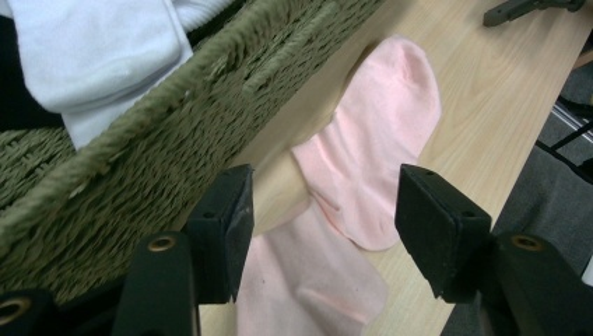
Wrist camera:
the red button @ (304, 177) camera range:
Not found
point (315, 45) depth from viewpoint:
7.2 inches
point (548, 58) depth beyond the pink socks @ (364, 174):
3.1 inches
